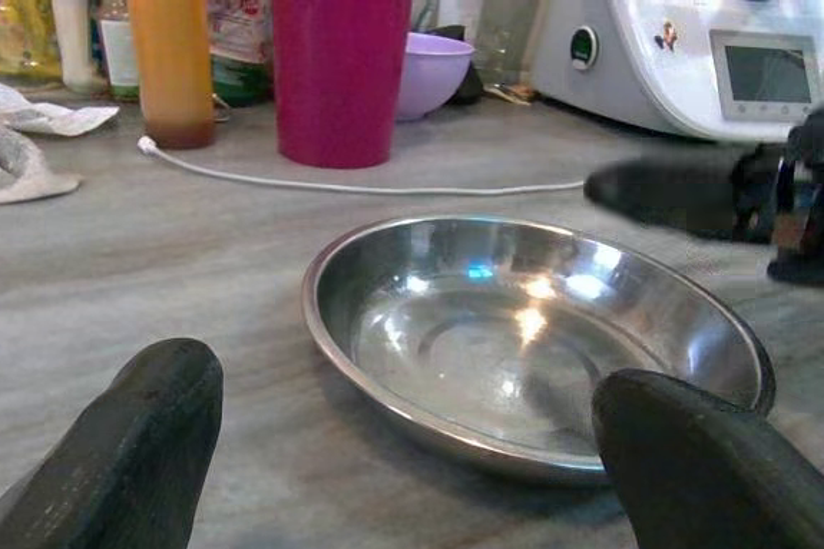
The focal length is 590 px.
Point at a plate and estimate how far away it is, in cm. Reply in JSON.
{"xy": [523, 336], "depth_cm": 22.7}
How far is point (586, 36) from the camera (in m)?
0.56
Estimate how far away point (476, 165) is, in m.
0.43
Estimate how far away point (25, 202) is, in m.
0.31
